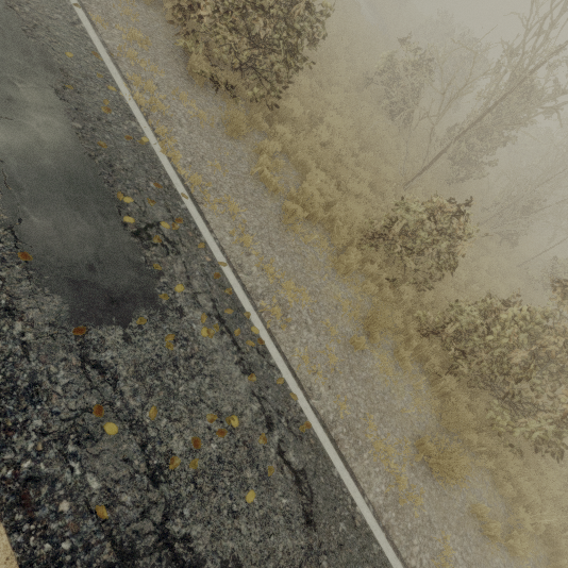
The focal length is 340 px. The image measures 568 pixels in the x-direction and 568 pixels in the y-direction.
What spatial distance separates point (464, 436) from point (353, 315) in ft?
11.0

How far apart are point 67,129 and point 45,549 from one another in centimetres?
547

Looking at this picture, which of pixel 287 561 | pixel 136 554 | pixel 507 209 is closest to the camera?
pixel 136 554

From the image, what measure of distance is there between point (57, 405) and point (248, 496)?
7.78 feet

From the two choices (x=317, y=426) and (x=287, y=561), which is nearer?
(x=287, y=561)

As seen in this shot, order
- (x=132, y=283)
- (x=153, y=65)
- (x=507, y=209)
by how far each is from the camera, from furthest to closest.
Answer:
1. (x=507, y=209)
2. (x=153, y=65)
3. (x=132, y=283)

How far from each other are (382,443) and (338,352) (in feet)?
5.77

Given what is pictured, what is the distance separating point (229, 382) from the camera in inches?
185

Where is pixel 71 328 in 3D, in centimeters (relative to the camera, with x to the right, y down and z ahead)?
(-245, 52, 398)

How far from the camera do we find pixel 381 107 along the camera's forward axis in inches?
579

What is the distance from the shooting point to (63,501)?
3.14 meters

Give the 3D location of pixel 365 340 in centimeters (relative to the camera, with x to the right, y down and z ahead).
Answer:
(160, 113, 654)

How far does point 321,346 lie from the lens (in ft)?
20.6

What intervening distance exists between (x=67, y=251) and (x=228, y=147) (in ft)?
15.0

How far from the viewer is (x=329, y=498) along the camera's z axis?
15.1 ft

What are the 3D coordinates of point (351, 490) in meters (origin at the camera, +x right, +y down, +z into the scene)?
(1.01, 3.10, 4.88)

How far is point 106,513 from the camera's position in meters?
3.24

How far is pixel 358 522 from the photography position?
4664 millimetres

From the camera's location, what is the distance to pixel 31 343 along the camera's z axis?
3695 mm

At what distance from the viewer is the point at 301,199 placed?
25.7ft

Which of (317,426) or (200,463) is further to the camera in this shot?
(317,426)

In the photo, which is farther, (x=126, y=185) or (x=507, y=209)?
(x=507, y=209)

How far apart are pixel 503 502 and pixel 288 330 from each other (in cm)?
598
